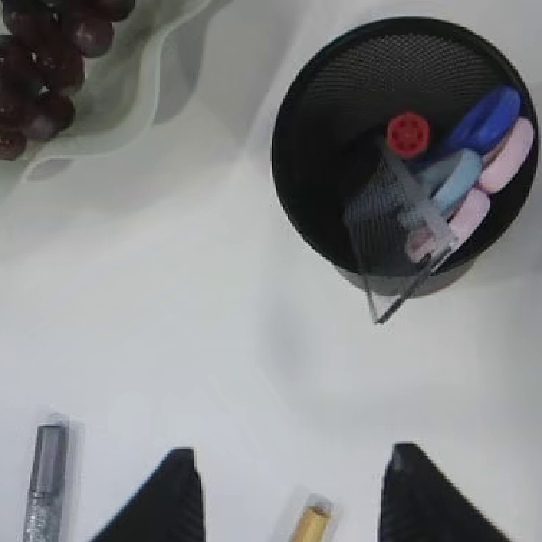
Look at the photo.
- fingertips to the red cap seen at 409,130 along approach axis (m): 0.10
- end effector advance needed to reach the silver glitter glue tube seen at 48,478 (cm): 17
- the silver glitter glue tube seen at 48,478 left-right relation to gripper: left
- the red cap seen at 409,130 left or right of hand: right
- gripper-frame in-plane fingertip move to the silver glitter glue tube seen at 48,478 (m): left 0.11 and down 0.13
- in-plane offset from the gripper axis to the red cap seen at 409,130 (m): right 0.04 and up 0.04
